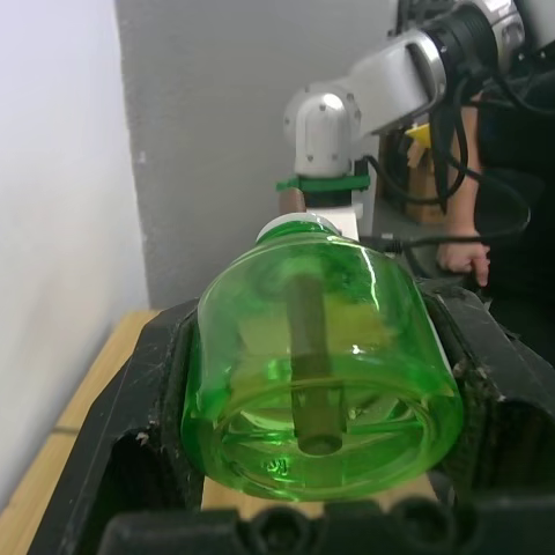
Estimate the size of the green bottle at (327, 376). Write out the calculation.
True span ≈ 4.6 cm
Endpoints: (311, 500), (346, 240)
Span in the image = √((346 − 311)² + (500 − 240)²) = 262 px
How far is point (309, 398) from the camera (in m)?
0.067
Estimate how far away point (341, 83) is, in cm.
31.8
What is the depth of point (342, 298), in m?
0.073
